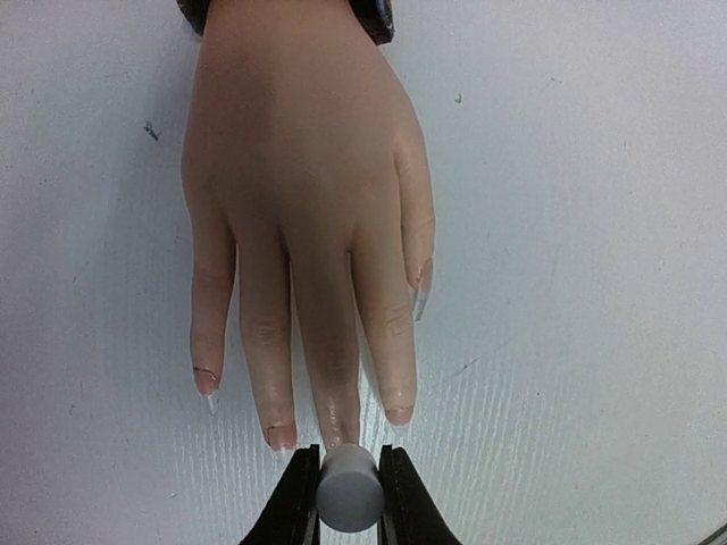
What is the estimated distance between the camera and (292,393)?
121mm

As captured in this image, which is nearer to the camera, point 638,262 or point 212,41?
point 212,41

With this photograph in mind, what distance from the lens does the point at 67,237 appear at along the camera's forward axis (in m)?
0.130

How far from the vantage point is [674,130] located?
18.6 cm

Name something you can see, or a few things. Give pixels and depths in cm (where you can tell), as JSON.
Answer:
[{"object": "small white cap", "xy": [349, 497], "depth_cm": 6.9}, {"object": "thumb nail", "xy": [420, 298]}]

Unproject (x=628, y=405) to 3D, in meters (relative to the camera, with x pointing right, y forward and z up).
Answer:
(0.160, 0.176, -0.082)

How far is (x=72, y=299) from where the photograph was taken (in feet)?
0.428

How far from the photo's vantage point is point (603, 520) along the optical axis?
0.175 meters

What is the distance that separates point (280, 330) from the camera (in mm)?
115

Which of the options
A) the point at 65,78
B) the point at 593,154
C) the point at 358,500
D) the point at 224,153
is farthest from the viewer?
the point at 593,154

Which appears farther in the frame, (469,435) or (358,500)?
(469,435)

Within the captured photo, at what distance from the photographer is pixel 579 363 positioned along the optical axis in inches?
6.64

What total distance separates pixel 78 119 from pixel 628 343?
11.66 inches

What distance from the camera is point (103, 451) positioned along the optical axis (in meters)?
0.131

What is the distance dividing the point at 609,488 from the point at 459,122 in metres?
0.230

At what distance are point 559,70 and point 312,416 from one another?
208 millimetres

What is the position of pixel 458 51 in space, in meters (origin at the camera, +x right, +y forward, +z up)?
(0.049, 0.159, 0.101)

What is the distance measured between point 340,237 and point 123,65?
0.418 ft
